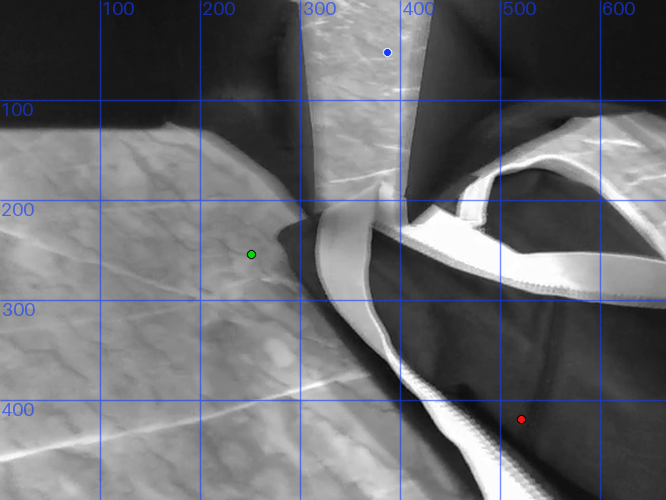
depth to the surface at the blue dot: 9.7 in
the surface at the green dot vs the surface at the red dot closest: The surface at the red dot
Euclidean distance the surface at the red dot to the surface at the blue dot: 7.4 in
